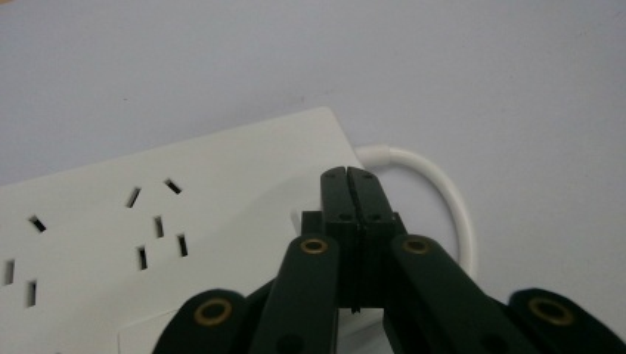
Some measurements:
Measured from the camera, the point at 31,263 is 0.10 m away.
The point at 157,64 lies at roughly 0.18 m from the camera.
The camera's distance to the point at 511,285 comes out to 0.13 m.
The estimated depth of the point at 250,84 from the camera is 0.18 m.
